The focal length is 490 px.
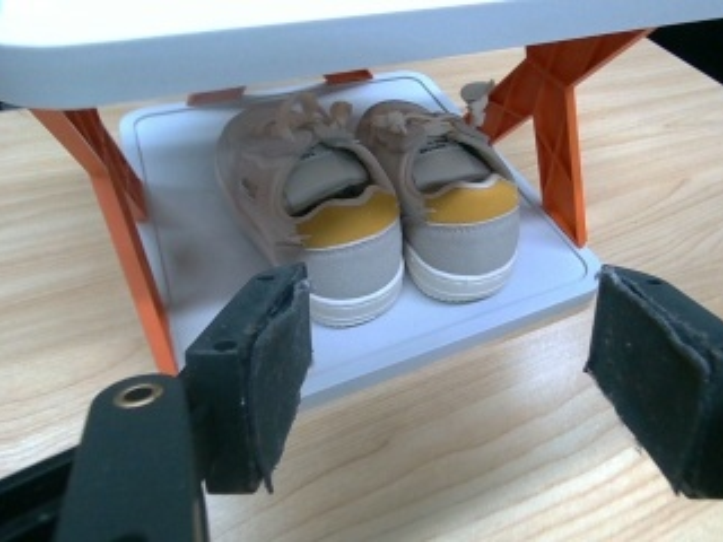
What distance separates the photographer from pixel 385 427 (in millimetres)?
225

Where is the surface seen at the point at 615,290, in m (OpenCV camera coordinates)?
(0.048, 0.004, 0.089)

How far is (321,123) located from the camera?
0.25 m

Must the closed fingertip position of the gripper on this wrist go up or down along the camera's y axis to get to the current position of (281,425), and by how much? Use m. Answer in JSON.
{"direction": "down", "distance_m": 0.019}

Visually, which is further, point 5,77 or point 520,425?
point 520,425

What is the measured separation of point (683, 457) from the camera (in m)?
0.07

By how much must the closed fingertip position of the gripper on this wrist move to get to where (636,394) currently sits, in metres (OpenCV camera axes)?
(0.029, 0.014, -0.030)

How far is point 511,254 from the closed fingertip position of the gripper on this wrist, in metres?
0.15

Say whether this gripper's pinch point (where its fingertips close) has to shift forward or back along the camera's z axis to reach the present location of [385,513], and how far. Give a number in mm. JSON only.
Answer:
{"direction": "forward", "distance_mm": 89}

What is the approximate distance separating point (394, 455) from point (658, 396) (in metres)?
0.16

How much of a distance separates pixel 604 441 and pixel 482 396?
2.36 inches

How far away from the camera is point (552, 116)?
278 mm

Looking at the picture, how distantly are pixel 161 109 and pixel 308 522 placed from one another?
30.0 centimetres

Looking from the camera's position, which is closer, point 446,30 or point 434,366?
point 446,30

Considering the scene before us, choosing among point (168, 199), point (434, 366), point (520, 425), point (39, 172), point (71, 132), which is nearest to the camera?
point (71, 132)

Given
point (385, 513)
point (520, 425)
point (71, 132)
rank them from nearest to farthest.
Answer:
1. point (71, 132)
2. point (385, 513)
3. point (520, 425)

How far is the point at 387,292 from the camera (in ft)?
0.79

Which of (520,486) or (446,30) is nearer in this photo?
(446,30)

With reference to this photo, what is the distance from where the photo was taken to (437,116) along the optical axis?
0.27 metres

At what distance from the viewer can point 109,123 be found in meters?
0.37

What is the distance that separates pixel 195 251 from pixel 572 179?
219 mm

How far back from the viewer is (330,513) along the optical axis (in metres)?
0.20

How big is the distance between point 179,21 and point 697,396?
0.373ft

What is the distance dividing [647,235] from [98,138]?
31.6 centimetres

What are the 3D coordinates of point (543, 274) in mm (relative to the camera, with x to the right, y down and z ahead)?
(105, 2, 274)

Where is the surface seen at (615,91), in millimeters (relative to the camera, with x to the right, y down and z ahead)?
(238, -169, 438)

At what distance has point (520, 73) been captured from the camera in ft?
0.96
